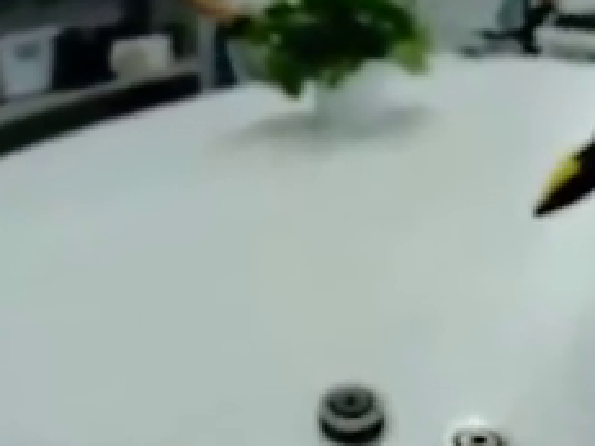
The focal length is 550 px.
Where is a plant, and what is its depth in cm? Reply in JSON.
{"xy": [330, 24], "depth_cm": 90.9}
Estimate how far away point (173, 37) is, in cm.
295.7
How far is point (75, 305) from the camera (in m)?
0.47
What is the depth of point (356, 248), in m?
0.57
